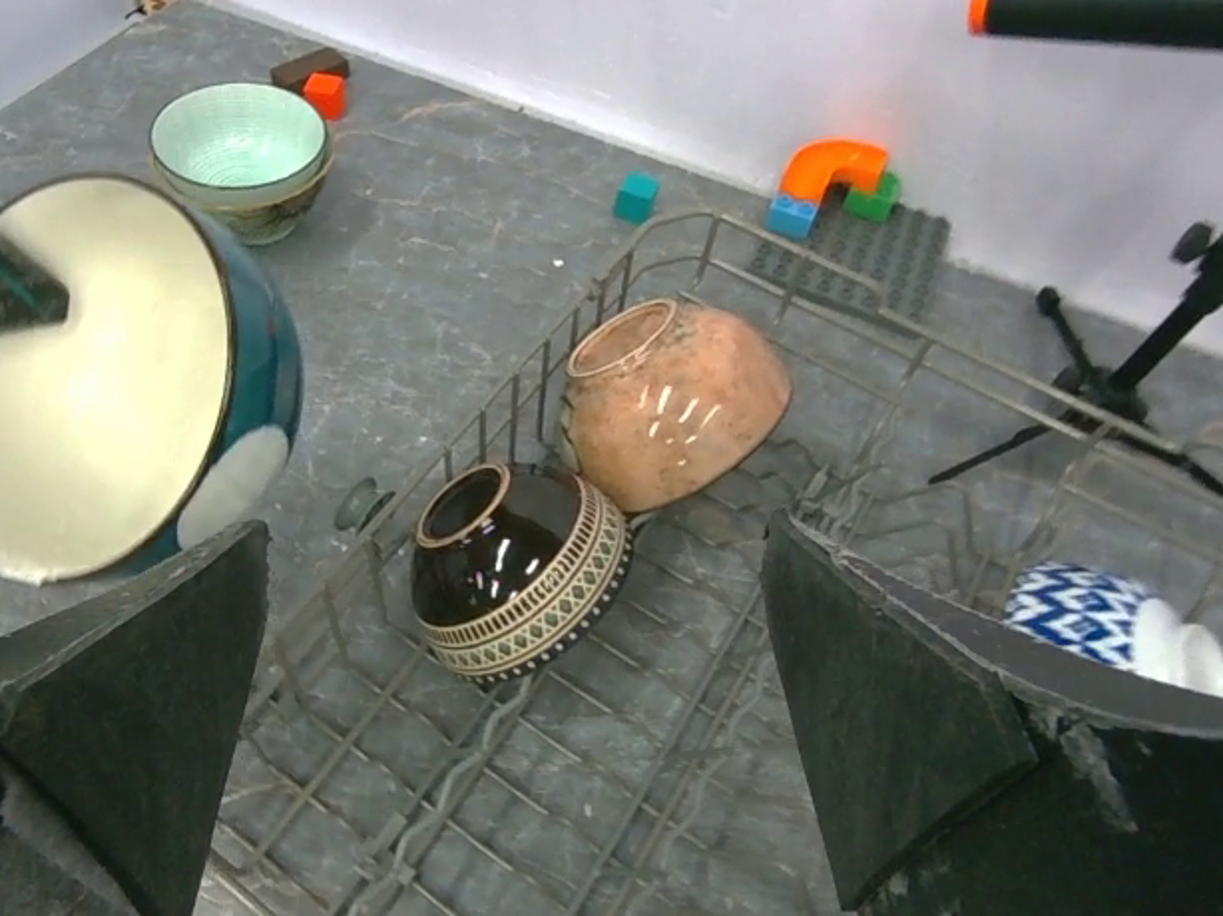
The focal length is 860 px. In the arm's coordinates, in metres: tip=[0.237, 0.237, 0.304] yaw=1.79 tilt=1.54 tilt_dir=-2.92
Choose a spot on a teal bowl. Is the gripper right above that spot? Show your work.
Teal bowl: pixel (90, 409)
Where the gripper would land: (486, 876)
Offset right in the image ≈ -0.126 m
Offset up in the image ≈ 0.088 m
Image right, in the arm's axes = (cos(yaw), sin(yaw)) = (cos(1.79), sin(1.79)) = (-0.217, 0.976)
Image up, in the arm's axes = (-sin(yaw), cos(yaw)) = (-0.976, -0.217)
Move = offset right × image right + offset up × image up = -0.126 × (-0.217, 0.976) + 0.088 × (-0.976, -0.217) = (-0.059, -0.142) m
Target = tip + move = (0.237, 0.237) + (-0.059, -0.142) = (0.178, 0.095) m
Length of the move = √((-0.059)² + (-0.142)²) = 0.154 m
Lined up (within 0.02 m)? 0.154 ≥ 0.02, so no
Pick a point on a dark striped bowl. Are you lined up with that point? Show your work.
Dark striped bowl: pixel (520, 568)
Where the gripper would land: (486, 876)
Offset right in the image ≈ 0.010 m
Offset up in the image ≈ 0.100 m
Image right, in the arm's axes = (cos(yaw), sin(yaw)) = (cos(1.79), sin(1.79)) = (-0.217, 0.976)
Image up, in the arm's axes = (-sin(yaw), cos(yaw)) = (-0.976, -0.217)
Move = offset right × image right + offset up × image up = 0.010 × (-0.217, 0.976) + 0.100 × (-0.976, -0.217) = (-0.100, -0.012) m
Target = tip + move = (0.237, 0.237) + (-0.100, -0.012) = (0.137, 0.225) m
Length of the move = √((-0.100)² + (-0.012)²) = 0.101 m
Lined up (within 0.02 m)? 0.101 ≥ 0.02, so no
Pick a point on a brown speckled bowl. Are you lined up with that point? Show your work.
Brown speckled bowl: pixel (678, 405)
Where the gripper would land: (486, 876)
Offset right in the image ≈ 0.083 m
Offset up in the image ≈ 0.180 m
Image right, in the arm's axes = (cos(yaw), sin(yaw)) = (cos(1.79), sin(1.79)) = (-0.217, 0.976)
Image up, in the arm's axes = (-sin(yaw), cos(yaw)) = (-0.976, -0.217)
Move = offset right × image right + offset up × image up = 0.083 × (-0.217, 0.976) + 0.180 × (-0.976, -0.217) = (-0.194, 0.042) m
Target = tip + move = (0.237, 0.237) + (-0.194, 0.042) = (0.043, 0.279) m
Length of the move = √((-0.194)² + 0.042²) = 0.198 m
Lined up (within 0.02 m)? 0.198 ≥ 0.02, so no
